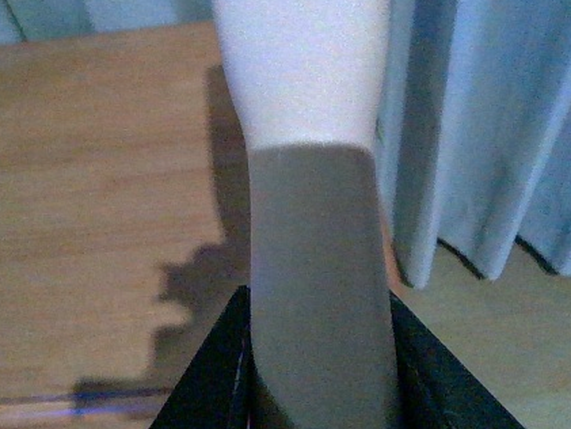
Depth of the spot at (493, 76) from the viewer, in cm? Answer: 66.5 cm
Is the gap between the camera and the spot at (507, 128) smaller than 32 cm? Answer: No
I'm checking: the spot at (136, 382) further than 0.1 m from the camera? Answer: Yes
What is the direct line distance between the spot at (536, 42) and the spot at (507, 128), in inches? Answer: 5.3 in
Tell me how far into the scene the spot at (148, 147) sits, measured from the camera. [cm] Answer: 46.5 cm
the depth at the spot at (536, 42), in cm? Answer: 61.8 cm
